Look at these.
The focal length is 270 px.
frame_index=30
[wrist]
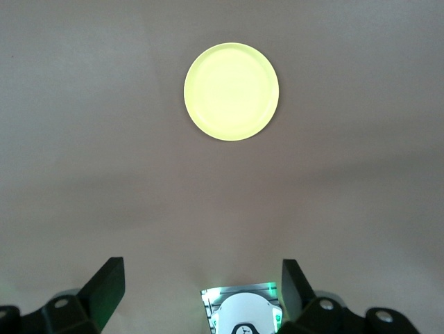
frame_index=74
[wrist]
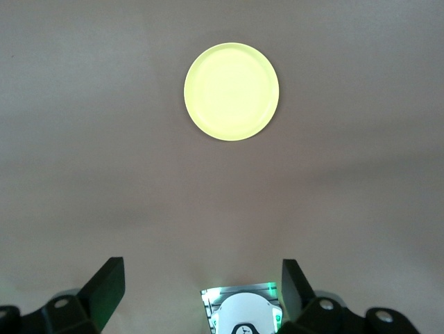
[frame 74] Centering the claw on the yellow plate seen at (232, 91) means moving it 3.1 cm to the right and 16.7 cm up.
